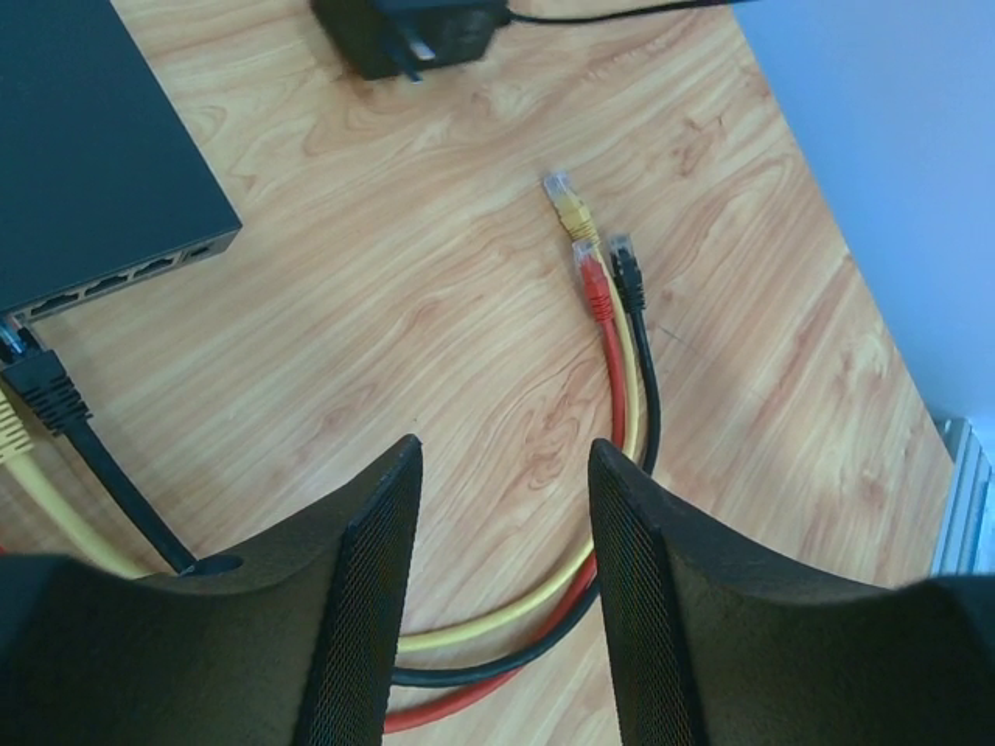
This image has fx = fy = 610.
the small black power adapter at [389, 38] offset left or right of the fingertips	1.9 inches left
remaining stroke from the fingertips to the small black power adapter at [389, 38]	7.1 inches
